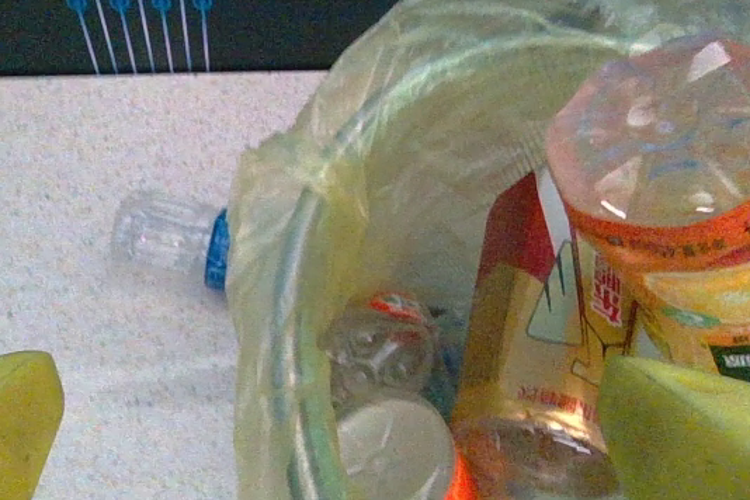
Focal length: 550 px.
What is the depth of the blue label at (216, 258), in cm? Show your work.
Real span ≈ 5.8 cm
Edge pixels: (213, 288), (223, 210)
Span in the image = √((223 - 213)² + (288 - 210)²) = 79 px
Distance = focal length · real span / span in the image = 550 · 5.8 / 79 = 40.4 cm
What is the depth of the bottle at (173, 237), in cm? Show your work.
Real span ≈ 5.1 cm
Edge pixels: (165, 268), (183, 202)
Span in the image = √((183 - 165)² + (268 - 202)²) = 68 px
Distance = focal length · real span / span in the image = 550 · 5.1 / 68 = 41.2 cm
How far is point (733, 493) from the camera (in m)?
0.064
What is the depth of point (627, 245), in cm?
15.0
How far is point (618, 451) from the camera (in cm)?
8.7
